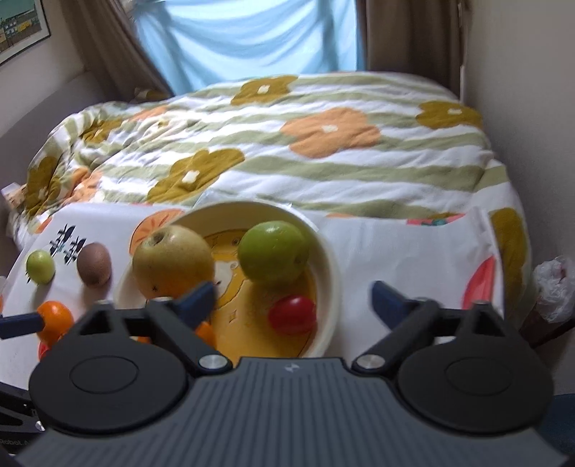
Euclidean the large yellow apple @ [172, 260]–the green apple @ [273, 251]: 7.7 cm
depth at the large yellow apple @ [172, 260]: 18.6 cm
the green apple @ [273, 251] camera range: 19.2 cm
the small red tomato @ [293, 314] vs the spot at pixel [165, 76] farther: the spot at pixel [165, 76]
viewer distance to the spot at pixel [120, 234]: 31.2 cm
